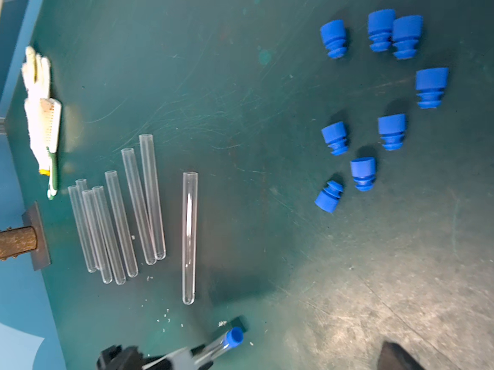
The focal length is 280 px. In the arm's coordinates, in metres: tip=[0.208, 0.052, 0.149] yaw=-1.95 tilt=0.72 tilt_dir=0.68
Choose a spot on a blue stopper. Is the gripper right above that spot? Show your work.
Blue stopper: at (408, 26)
Going straight down, the gripper lands at: (376, 256)
Offset right in the image: about 0.013 m
Offset up in the image: about 0.138 m
Image right, in the arm's axes = (cos(yaw), sin(yaw)) = (cos(-1.95), sin(-1.95)) = (-0.370, -0.929)
Image up, in the arm's axes = (-sin(yaw), cos(yaw)) = (0.929, -0.370)
Move = offset right * image right + offset up * image up = 0.013 * (-0.370, -0.929) + 0.138 * (0.929, -0.370) = (0.123, -0.063) m
Target = tip + move = (0.208, 0.052) + (0.123, -0.063) = (0.331, -0.011) m
Length of the move = sqrt(0.123^2 + (-0.063)^2) = 0.138 m
Lined up (within 0.02 m)? 0.138 >= 0.02, so no
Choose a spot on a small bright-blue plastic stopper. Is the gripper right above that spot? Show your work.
Small bright-blue plastic stopper: at (362, 165)
Going straight down, the gripper lands at: (376, 256)
Offset right in the image: about -0.009 m
Offset up in the image: about 0.061 m
Image right, in the arm's axes = (cos(yaw), sin(yaw)) = (cos(-1.95), sin(-1.95)) = (-0.370, -0.929)
Image up, in the arm's axes = (-sin(yaw), cos(yaw)) = (0.929, -0.370)
Move = offset right * image right + offset up * image up = -0.009 * (-0.370, -0.929) + 0.061 * (0.929, -0.370) = (0.060, -0.014) m
Target = tip + move = (0.208, 0.052) + (0.060, -0.014) = (0.268, 0.038) m
Length of the move = sqrt(0.060^2 + (-0.014)^2) = 0.062 m
Lined up (within 0.02 m)? 0.062 >= 0.02, so no
